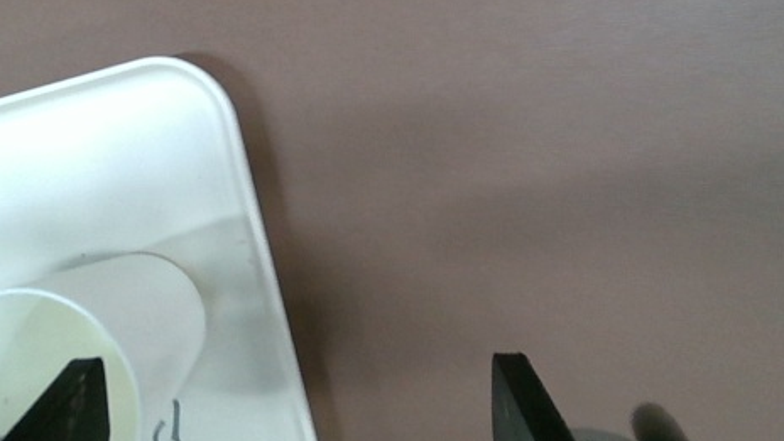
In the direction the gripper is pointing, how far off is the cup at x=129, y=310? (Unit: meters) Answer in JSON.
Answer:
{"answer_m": 0.067}
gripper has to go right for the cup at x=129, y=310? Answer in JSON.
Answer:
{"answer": false}
